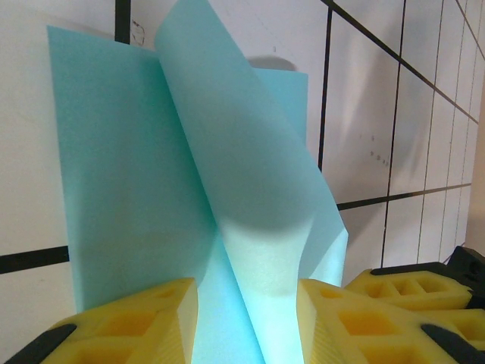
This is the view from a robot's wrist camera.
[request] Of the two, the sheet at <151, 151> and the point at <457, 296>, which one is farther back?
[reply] The point at <457, 296> is further away.
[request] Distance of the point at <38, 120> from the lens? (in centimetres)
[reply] 6.5 cm or so.
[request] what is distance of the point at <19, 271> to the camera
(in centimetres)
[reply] Close to 6.5 cm.
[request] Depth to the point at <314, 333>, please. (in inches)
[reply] The camera is 2.9 in from the point at <314, 333>.
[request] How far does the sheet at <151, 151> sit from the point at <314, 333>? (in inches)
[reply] My estimate is 2.5 in.
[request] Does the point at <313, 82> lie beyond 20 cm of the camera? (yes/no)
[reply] no
